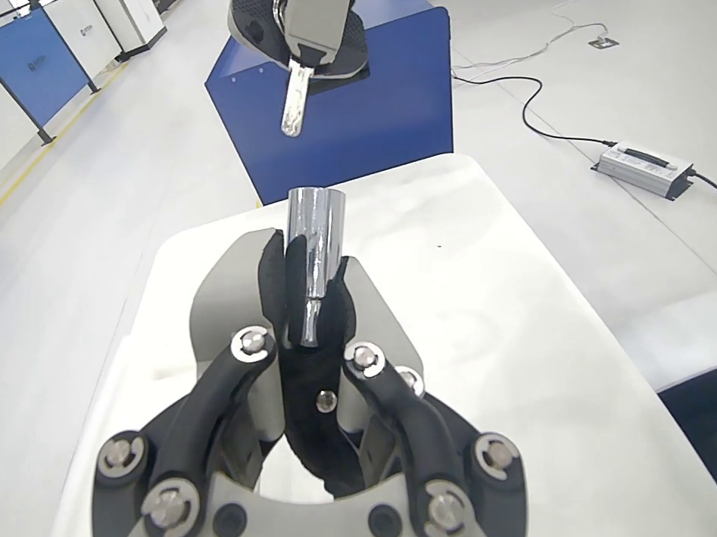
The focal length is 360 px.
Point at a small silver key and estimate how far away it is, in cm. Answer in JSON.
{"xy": [301, 73], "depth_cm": 14.0}
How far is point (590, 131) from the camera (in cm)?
147.7
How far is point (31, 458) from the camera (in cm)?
116.0
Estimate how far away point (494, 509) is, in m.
0.063
